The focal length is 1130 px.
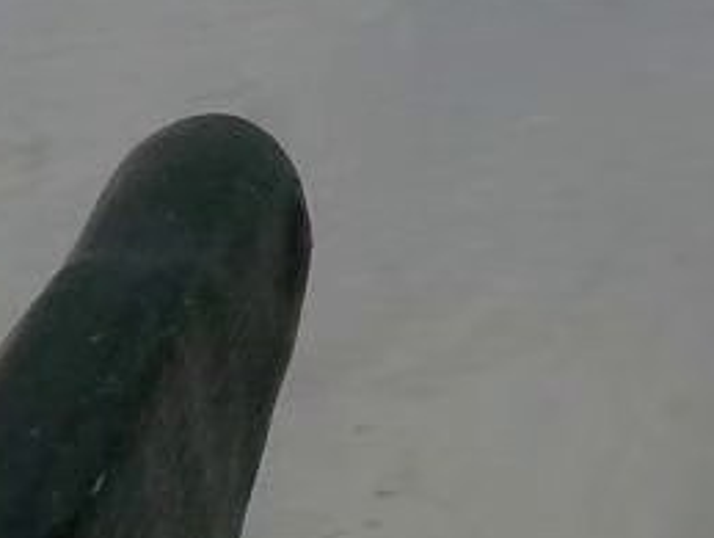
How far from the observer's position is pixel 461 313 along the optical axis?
1.382ft

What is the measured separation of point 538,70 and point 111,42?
133mm

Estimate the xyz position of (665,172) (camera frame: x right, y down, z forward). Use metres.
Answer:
(0.112, -0.035, 0.396)

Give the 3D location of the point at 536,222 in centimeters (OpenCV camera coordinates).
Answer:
(6.4, -1.7, 40.1)

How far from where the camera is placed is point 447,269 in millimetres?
407

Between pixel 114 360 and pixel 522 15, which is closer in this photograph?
pixel 114 360

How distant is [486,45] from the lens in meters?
0.35

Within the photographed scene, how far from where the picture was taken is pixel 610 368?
0.45 meters

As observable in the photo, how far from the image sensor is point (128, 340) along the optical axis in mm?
72

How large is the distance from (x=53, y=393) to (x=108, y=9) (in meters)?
0.28

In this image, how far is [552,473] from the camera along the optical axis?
0.48 m

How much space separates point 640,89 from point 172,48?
0.15 metres

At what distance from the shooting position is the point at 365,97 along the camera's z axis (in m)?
0.36

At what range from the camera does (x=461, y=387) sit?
0.44m

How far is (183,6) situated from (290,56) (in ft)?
0.12

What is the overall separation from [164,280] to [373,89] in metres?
0.29

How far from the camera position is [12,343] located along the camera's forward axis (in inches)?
2.93

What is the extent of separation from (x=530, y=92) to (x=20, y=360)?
31.2 centimetres

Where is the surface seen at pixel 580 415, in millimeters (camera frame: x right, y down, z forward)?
(92, 60, 463)
